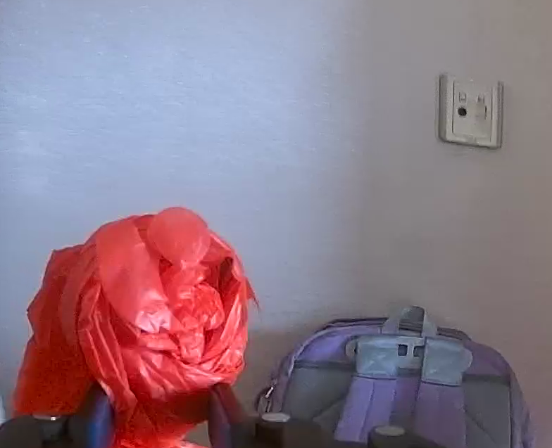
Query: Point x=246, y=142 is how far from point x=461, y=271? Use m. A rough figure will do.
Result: 0.32m
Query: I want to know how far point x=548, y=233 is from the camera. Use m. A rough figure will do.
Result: 0.61m
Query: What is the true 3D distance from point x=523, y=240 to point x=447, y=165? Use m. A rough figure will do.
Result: 0.14m
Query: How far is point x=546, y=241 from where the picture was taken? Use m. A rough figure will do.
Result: 0.61m
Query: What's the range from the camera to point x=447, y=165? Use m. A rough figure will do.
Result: 0.63m
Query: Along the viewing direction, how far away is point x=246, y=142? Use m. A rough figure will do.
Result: 0.66m
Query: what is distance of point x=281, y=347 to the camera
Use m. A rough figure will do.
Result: 0.68m
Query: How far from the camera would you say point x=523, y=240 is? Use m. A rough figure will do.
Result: 0.62m
